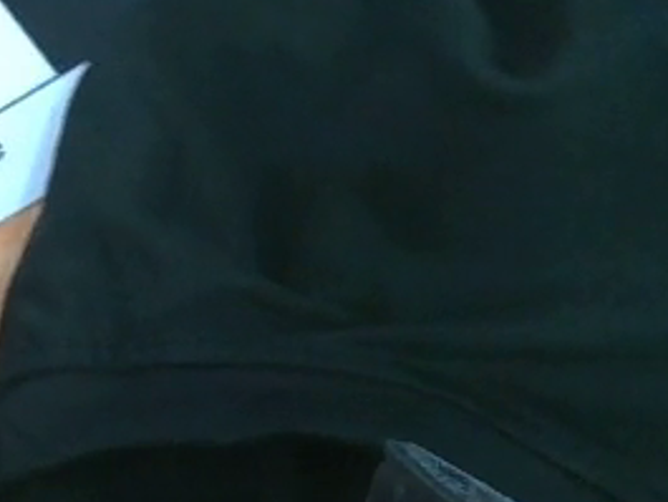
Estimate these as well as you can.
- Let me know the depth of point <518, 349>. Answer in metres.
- 0.187 metres
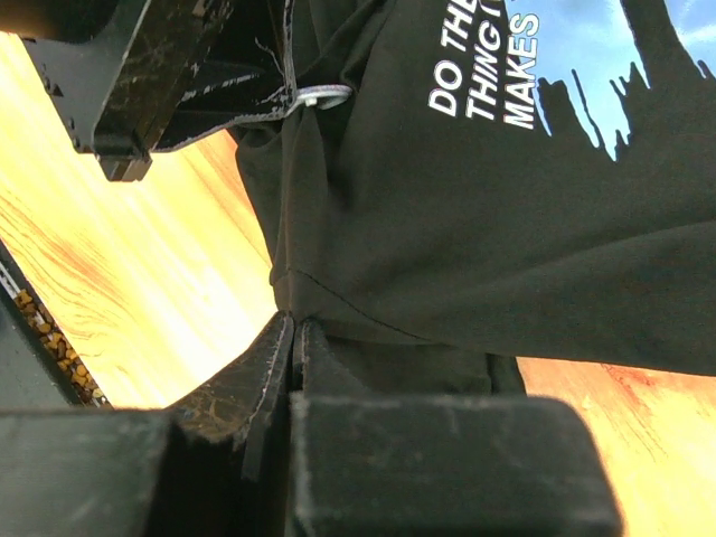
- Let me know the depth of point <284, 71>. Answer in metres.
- 0.164 metres
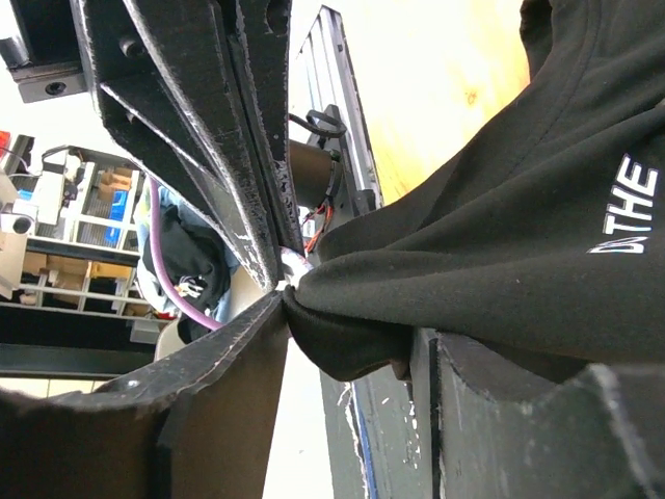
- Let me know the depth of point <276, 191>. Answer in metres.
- 0.133 metres
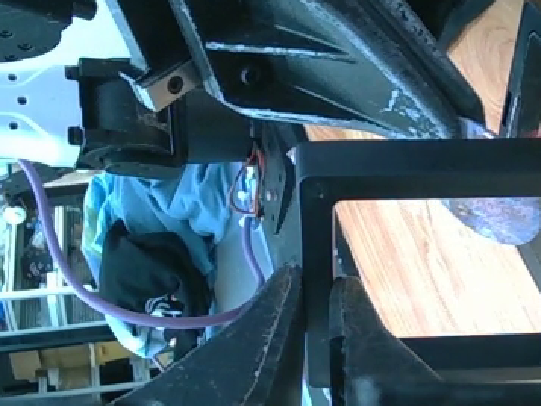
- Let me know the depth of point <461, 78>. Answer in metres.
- 0.162 metres
